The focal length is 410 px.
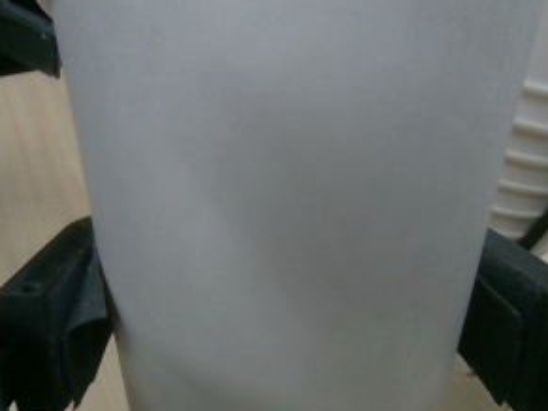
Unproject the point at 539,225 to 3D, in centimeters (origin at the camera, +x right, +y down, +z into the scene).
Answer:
(11.7, 0.9, 19.3)

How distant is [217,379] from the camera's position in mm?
59

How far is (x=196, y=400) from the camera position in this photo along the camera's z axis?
0.064 meters

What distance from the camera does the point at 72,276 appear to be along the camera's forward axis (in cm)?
6.6

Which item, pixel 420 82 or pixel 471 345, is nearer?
pixel 420 82

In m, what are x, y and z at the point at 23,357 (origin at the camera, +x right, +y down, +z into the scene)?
(-0.039, 0.024, 0.059)

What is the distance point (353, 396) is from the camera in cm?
6.3

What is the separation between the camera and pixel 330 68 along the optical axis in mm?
41

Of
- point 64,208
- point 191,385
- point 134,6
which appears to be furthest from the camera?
point 64,208

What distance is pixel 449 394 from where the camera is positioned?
208 millimetres

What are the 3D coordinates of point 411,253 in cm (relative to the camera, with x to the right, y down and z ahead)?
(1.7, 0.6, 5.4)

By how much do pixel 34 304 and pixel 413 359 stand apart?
0.058 metres

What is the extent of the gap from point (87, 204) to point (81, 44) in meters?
0.262

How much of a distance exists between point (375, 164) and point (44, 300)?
0.165 ft

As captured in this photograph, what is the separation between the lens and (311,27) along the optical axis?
3.9 centimetres

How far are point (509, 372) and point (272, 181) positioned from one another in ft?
0.189

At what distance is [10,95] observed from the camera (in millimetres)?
396

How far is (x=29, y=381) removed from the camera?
2.40 inches

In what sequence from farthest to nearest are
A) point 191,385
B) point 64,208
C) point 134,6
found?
point 64,208
point 191,385
point 134,6

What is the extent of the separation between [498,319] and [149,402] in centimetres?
6.4

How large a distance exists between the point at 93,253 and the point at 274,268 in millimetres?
41

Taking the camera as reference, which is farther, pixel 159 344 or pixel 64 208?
pixel 64 208

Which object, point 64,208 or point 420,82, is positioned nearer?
point 420,82
